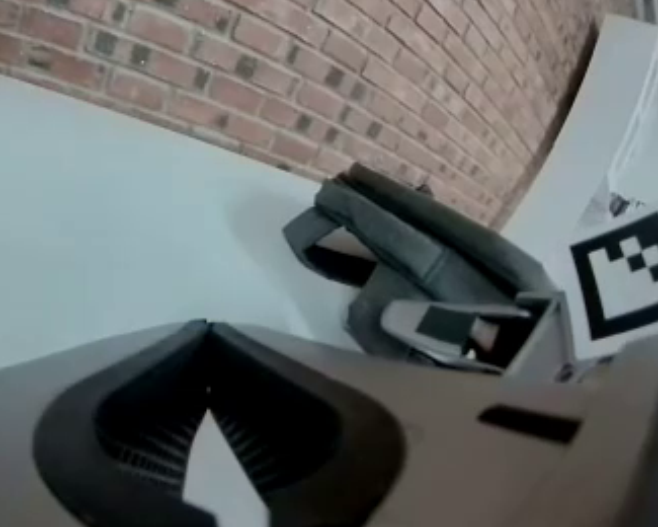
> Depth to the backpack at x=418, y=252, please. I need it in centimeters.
27.6 cm
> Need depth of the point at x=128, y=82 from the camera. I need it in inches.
14.9 in
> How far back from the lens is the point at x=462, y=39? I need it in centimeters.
70.6 cm
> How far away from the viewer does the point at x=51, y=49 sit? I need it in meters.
0.267 m
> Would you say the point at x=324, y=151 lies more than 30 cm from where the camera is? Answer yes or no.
yes
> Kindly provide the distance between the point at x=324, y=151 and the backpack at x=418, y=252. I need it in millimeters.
506 mm
